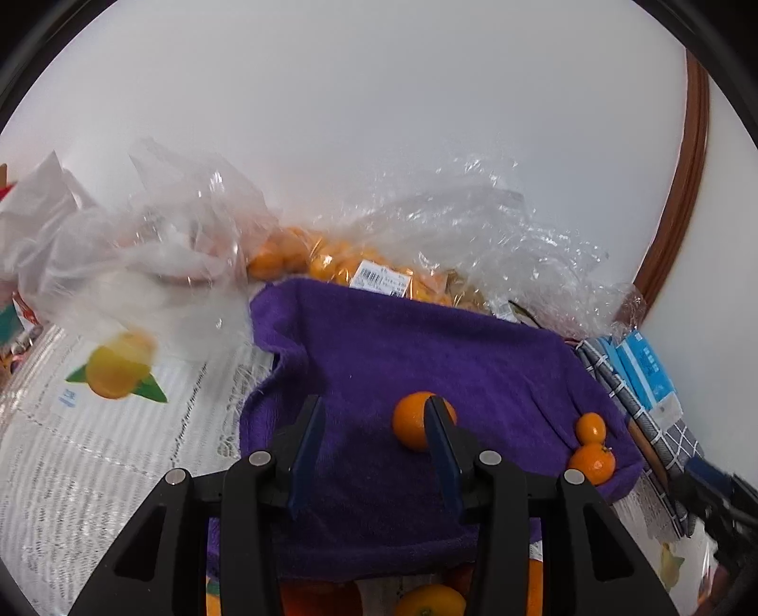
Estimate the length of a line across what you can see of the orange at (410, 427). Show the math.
Actual span ≈ 3.4 cm
Opposite edges: (408, 447), (415, 392)
Apparent span = sqrt((415 - 408)^2 + (447 - 392)^2) = 55 px
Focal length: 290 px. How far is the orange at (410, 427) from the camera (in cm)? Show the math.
Distance = focal length * actual span / apparent span = 290 * 3.4 / 55 = 17.9 cm
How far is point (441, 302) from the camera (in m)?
0.31
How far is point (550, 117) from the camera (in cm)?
29.2
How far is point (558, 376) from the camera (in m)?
0.29
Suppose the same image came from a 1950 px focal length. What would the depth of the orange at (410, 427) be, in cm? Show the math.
Distance = focal length * actual span / apparent span = 1950 * 3.4 / 55 = 120.5 cm
